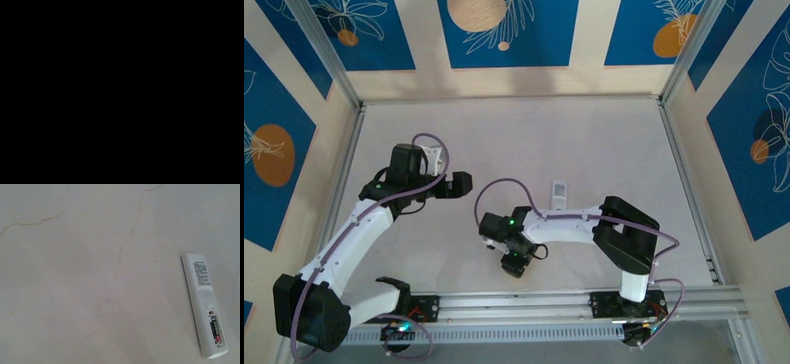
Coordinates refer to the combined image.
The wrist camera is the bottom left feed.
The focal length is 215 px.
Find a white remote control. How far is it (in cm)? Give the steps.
Location: (205, 305)
Edge pixels: (192, 253), (215, 358)
Apparent size = √((215 - 192)² + (358 - 253)²) = 107 px
Actual size ≈ 18.0 cm
Depth = focal length × actual size / apparent size = 215 × 18.0 / 107 = 36.2 cm
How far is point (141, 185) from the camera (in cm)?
37.3
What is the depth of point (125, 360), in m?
0.29
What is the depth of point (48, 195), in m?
0.29
